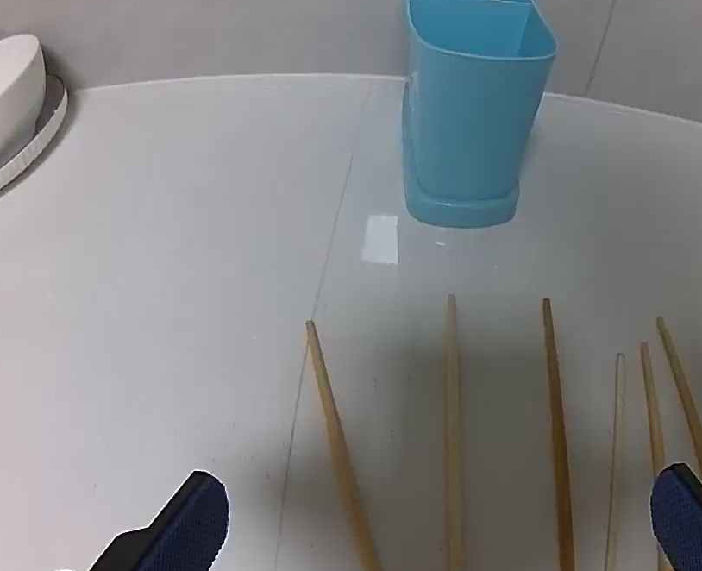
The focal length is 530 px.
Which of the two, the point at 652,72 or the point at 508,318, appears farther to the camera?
the point at 652,72

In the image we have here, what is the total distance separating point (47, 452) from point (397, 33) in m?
0.406

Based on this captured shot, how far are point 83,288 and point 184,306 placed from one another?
8.6 centimetres

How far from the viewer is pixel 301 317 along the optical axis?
0.313 m

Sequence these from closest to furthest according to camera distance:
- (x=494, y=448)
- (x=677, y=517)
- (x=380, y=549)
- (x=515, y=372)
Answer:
(x=677, y=517) → (x=380, y=549) → (x=494, y=448) → (x=515, y=372)

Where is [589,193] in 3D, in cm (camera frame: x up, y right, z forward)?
(7.2, 17.5, 36.4)

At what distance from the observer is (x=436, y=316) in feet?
1.013

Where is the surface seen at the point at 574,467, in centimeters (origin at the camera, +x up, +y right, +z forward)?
(-9.5, 11.6, 24.8)

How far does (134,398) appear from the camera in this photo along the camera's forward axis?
28.9 centimetres

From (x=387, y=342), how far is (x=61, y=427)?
0.206 metres

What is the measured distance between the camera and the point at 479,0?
0.975 ft

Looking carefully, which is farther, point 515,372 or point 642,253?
point 642,253

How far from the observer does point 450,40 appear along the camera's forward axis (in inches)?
12.52

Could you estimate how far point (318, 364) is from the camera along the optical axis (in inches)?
11.54

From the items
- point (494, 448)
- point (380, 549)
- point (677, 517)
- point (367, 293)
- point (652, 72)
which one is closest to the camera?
point (677, 517)

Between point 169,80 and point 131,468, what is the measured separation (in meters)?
0.375

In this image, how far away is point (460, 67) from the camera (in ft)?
0.817

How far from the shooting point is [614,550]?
219 mm

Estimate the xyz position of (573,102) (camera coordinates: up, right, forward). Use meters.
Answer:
(0.171, 0.195, 0.432)

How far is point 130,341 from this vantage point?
31.1 cm

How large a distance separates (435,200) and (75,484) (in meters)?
0.281

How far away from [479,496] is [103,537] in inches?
8.00

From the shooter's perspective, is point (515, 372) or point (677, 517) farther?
point (515, 372)
